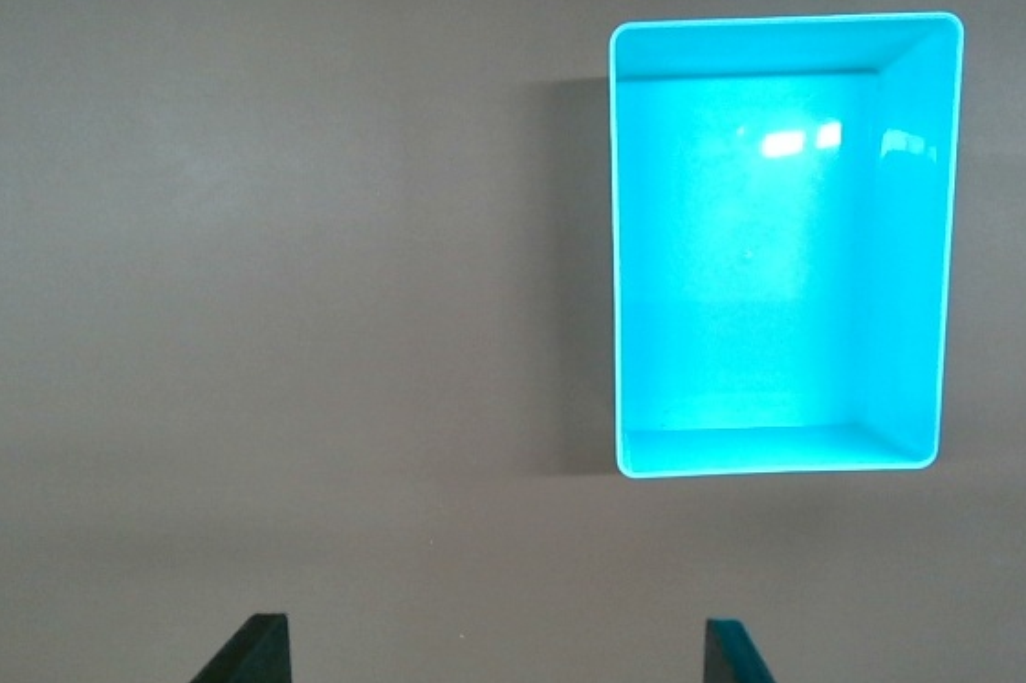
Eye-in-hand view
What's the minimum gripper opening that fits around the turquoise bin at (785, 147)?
9.9 inches.
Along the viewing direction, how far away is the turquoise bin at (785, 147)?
23.1 inches.
